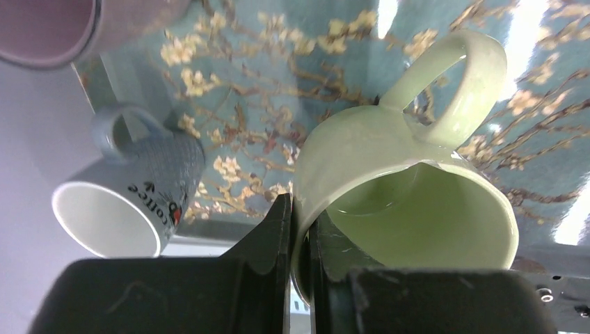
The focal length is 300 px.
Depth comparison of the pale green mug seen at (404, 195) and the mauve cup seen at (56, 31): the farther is the pale green mug.
